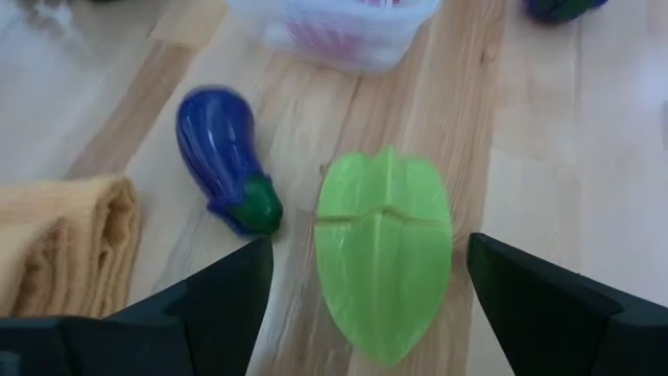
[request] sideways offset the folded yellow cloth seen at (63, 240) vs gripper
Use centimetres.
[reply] 11.2 centimetres left
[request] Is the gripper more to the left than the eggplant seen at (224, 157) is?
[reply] no
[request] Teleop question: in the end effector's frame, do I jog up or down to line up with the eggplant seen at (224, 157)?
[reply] up
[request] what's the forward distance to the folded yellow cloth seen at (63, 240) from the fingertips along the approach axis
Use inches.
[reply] 0.6 inches
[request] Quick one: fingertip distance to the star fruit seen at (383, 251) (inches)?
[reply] 0.2 inches
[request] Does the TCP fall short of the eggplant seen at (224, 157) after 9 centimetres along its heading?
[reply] no
